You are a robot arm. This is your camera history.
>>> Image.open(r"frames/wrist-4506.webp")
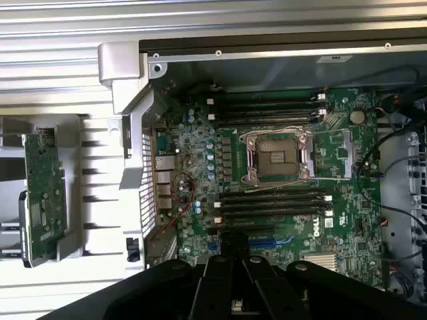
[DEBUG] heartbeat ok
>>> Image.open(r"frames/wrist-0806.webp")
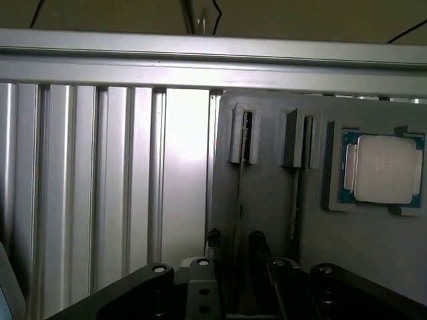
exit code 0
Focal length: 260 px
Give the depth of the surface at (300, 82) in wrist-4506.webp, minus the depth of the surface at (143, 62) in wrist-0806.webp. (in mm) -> 142 mm
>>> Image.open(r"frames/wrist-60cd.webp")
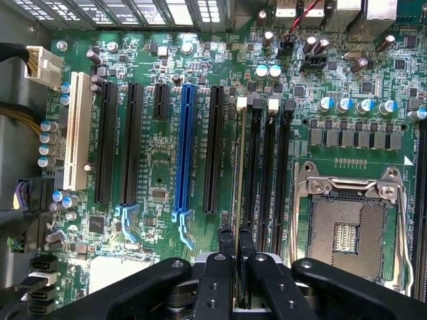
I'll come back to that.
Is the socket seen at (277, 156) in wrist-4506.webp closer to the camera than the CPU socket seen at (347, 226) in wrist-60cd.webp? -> No
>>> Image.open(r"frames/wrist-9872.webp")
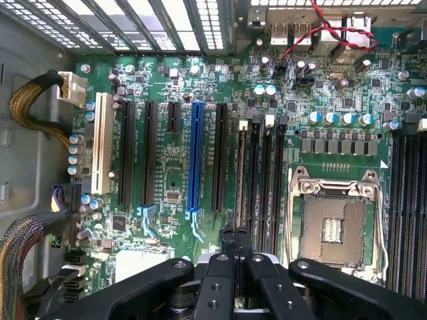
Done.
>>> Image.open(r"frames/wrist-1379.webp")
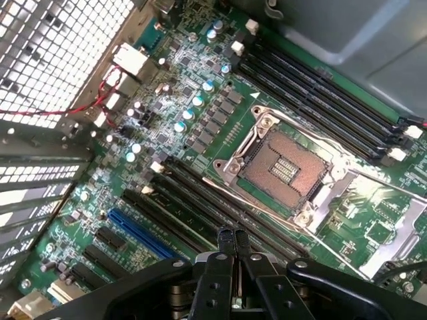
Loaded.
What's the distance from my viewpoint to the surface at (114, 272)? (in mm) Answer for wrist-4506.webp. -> 376 mm
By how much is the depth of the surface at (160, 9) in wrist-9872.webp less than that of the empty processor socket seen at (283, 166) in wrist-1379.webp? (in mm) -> 56 mm
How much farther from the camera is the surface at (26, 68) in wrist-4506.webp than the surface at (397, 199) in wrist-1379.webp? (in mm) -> 167 mm
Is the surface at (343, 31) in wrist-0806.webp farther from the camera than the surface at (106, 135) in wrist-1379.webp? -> Yes
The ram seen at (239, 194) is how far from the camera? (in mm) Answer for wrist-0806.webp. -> 165 mm
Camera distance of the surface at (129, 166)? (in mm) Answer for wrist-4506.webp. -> 225 mm
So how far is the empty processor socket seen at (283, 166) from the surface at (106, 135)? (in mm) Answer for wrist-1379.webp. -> 157 mm
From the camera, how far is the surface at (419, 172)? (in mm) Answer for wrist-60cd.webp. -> 176 mm
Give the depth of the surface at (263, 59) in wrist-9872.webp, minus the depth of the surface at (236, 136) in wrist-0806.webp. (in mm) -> 58 mm
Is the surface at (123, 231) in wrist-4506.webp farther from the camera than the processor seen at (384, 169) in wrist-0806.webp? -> Yes
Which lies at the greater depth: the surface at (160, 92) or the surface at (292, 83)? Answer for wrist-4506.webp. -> The surface at (292, 83)
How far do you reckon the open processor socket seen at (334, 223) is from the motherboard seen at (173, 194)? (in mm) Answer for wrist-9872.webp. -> 136 mm
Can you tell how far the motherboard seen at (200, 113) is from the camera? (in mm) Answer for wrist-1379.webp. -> 225 mm
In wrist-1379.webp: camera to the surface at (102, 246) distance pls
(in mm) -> 234 mm
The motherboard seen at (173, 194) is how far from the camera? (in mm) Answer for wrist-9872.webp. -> 228 mm
